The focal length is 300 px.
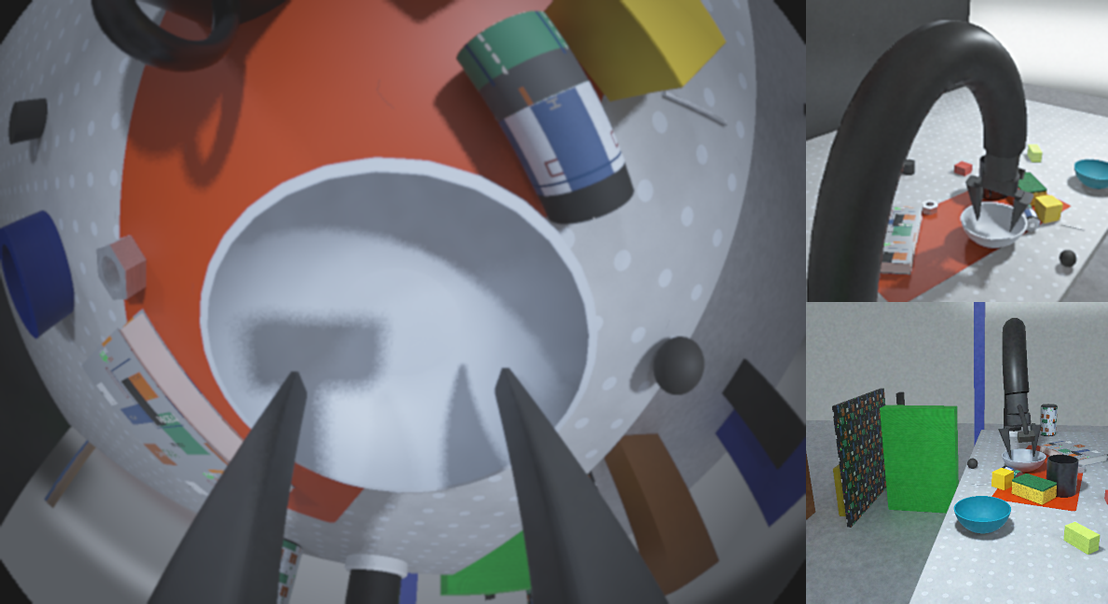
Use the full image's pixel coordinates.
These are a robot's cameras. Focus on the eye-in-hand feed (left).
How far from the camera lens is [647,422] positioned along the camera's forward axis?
4.695 feet

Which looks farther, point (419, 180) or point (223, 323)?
point (223, 323)

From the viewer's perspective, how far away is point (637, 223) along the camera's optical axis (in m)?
0.097

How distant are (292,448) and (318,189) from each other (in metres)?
0.075

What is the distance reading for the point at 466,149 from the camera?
93 millimetres

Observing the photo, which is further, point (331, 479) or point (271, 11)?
point (331, 479)

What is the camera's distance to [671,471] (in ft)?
3.800

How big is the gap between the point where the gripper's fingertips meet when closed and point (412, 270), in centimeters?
4.1

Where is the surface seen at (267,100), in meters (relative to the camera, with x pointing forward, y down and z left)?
(0.087, -0.077, 0.052)

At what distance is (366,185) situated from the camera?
0.234 ft

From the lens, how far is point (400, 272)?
4.39 inches

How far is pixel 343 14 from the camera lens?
71mm

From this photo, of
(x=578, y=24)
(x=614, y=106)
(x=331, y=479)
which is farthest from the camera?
(x=331, y=479)

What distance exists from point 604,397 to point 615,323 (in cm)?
5.2

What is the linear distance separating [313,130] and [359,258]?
0.171 feet

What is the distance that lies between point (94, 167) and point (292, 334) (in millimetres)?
174

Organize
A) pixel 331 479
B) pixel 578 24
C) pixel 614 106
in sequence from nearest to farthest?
pixel 578 24, pixel 614 106, pixel 331 479

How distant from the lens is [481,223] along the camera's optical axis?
8.2 cm

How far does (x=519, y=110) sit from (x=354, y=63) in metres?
0.061

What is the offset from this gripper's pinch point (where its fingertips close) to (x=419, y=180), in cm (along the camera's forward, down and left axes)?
(-3.0, -5.6, -0.5)

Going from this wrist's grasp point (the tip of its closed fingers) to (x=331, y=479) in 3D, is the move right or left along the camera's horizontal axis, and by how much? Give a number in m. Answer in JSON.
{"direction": "left", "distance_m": 0.054}

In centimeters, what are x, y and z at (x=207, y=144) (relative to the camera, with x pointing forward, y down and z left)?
(9.5, -6.7, 8.3)

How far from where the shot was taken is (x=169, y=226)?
0.112 m

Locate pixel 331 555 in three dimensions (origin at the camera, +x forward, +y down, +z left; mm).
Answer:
(320, 379, 108)

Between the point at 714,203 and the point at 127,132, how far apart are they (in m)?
0.305

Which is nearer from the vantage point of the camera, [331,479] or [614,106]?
[614,106]

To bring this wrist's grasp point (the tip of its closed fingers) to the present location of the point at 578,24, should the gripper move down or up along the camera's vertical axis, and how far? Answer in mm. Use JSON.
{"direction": "up", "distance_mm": 117}
